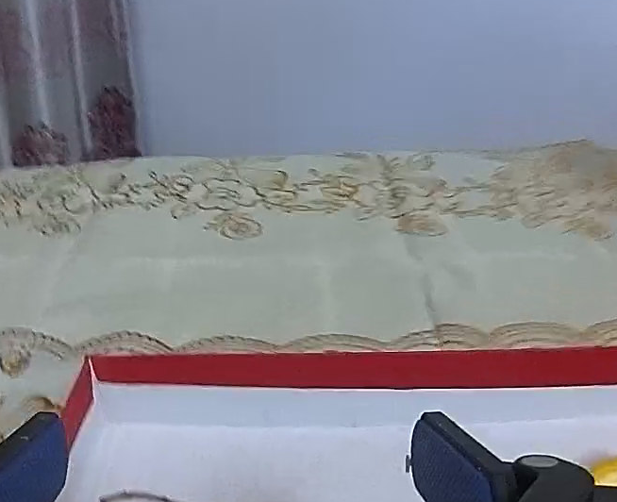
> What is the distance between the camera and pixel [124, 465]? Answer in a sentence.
The z-distance from the camera to pixel [124, 465] is 264 millimetres.
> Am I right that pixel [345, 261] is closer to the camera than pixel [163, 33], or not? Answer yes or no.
yes
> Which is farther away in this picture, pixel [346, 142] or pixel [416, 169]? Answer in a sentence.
Between pixel [346, 142] and pixel [416, 169], the object deeper in the scene is pixel [346, 142].
